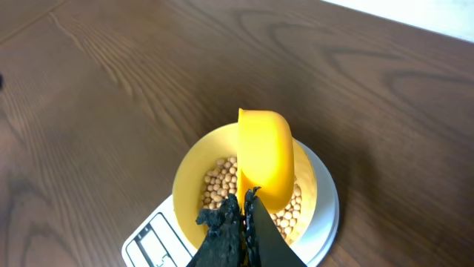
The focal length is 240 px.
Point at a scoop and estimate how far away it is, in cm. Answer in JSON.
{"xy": [265, 169], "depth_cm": 11.8}
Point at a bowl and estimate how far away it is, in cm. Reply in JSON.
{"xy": [216, 145], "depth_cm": 23.7}
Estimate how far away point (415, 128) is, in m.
0.270
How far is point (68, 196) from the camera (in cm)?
33.0
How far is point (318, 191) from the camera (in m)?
0.220
